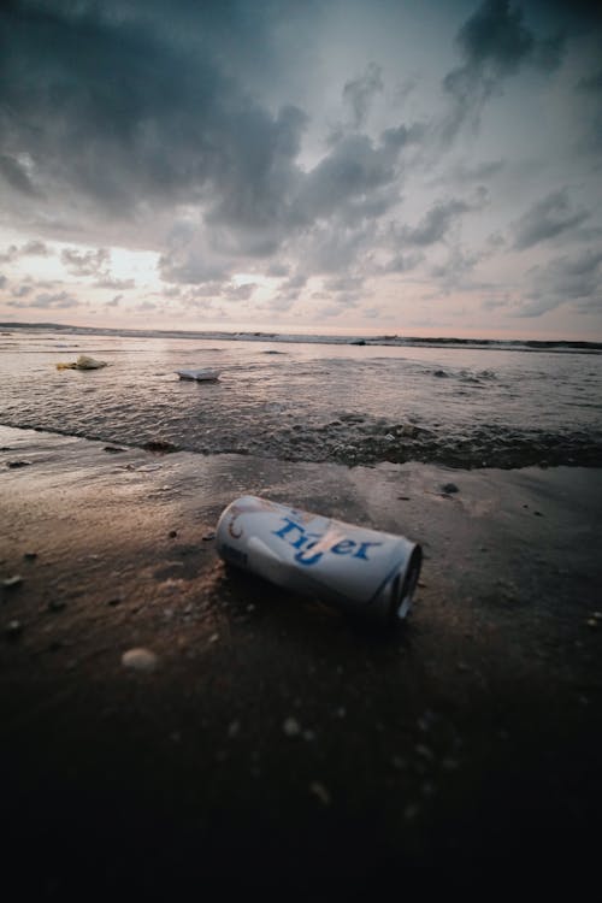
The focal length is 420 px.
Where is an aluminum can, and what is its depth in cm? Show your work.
Pixel: (322, 558)
Endpoints: (218, 521), (413, 589)
Span in pixels = √((413 − 218)² + (589 − 521)²) = 207 px
True span ≈ 13.7 cm
Depth = focal length × true span ÷ span in pixels = 420 × 13.7 ÷ 207 = 27.8 cm
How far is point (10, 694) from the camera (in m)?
0.23
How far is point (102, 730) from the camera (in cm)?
21.4
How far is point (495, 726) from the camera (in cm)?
22.4
